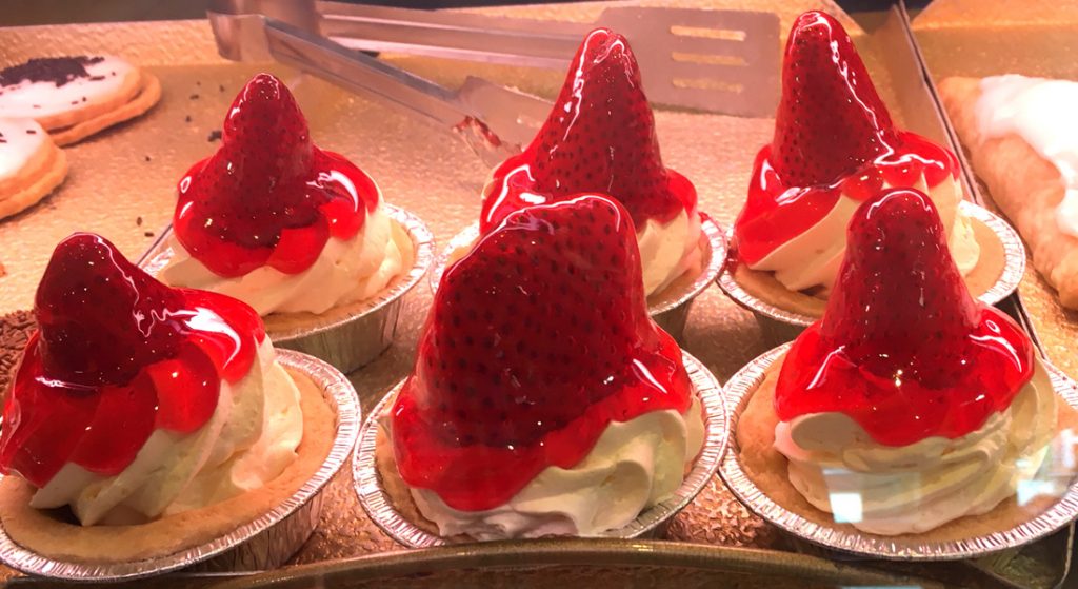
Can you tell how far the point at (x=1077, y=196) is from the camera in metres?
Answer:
Depth: 0.504 m.
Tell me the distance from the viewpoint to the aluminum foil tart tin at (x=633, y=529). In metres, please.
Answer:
It's about 0.362 m away.
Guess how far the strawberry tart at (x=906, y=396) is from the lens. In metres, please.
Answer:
That's 0.362 m.
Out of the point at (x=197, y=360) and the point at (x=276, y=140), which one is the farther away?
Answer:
The more distant is the point at (x=276, y=140).
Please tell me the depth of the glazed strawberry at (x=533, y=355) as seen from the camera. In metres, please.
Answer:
0.347 m or so.
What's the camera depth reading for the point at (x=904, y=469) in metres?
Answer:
About 0.365 m.
